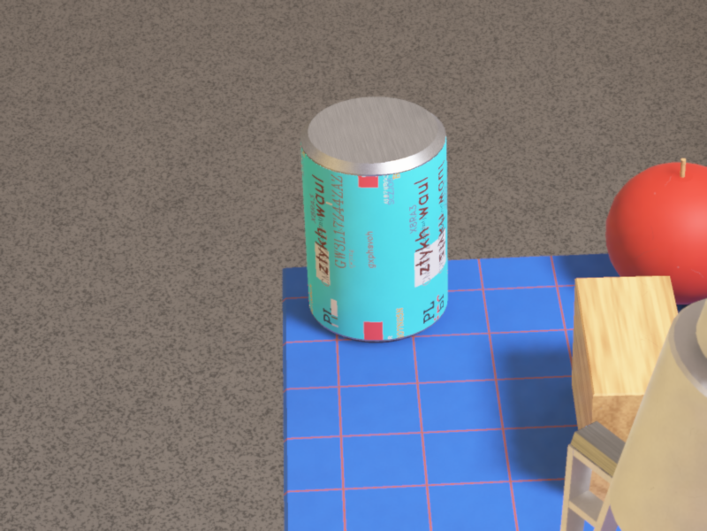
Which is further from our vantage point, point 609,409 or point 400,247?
point 400,247

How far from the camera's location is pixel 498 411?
41.68 inches

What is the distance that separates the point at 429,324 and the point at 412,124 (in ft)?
0.36

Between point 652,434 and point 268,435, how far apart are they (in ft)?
6.21

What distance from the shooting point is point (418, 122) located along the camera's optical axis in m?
1.08

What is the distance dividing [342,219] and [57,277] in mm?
1740

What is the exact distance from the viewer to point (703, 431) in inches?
23.01

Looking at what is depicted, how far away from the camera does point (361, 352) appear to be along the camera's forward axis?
110.3cm

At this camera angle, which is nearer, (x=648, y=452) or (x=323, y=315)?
(x=648, y=452)

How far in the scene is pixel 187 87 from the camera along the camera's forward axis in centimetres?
316.7

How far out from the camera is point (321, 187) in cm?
106.4

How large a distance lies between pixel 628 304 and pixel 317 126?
18.5cm

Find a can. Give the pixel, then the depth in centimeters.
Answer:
(376, 218), 106.1 centimeters

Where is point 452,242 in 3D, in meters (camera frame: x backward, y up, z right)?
(-2.800, 0.030, 0.130)

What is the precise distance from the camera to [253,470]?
2428 millimetres

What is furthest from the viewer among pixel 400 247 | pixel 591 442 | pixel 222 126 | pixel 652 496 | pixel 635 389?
pixel 222 126

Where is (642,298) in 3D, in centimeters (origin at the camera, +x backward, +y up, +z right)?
(-102.1, -1.6, 13.9)

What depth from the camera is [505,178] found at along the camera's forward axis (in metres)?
2.93
